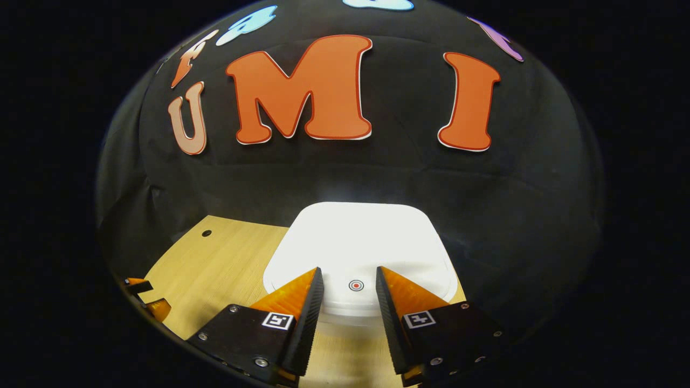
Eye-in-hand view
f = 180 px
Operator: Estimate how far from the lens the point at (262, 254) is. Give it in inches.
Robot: 21.5 in
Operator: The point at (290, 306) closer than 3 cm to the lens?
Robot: no
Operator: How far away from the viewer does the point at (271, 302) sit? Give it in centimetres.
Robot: 8.5 cm
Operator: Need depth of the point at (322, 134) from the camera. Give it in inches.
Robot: 13.8 in
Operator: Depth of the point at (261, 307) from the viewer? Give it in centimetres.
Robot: 7.6 cm
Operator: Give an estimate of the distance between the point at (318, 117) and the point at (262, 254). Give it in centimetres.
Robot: 53.7 cm
